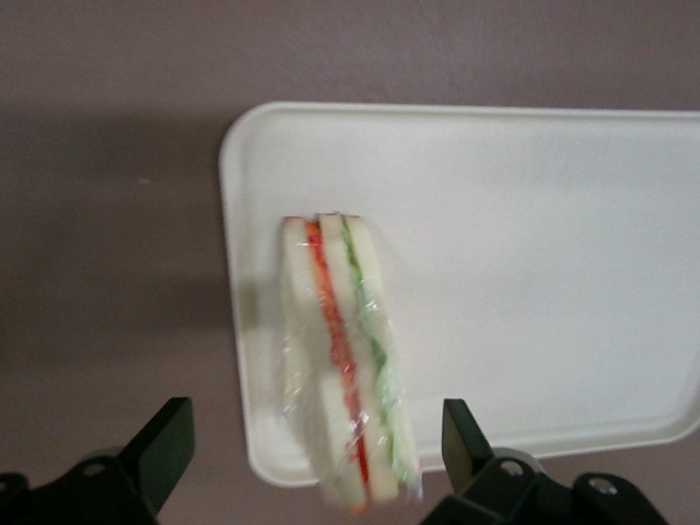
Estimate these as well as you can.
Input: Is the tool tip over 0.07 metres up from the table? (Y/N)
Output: Y
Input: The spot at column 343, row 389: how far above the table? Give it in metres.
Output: It's 0.08 metres up.
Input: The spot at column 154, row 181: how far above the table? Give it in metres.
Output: Its height is 0.00 metres.
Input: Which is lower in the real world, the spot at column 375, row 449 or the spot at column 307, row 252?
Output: The spot at column 307, row 252 is lower.
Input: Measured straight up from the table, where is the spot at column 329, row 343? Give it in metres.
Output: It's 0.05 metres up.
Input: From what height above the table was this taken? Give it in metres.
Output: It's 0.25 metres up.
